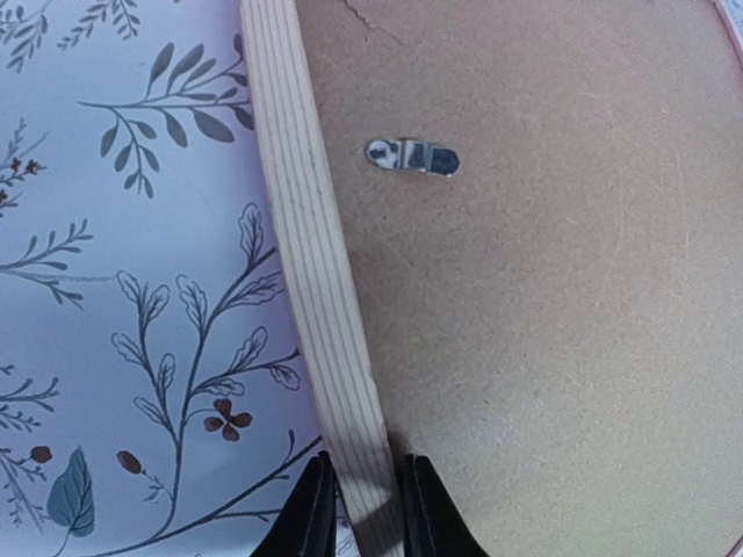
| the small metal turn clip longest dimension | 0.026 m |
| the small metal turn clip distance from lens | 0.100 m |
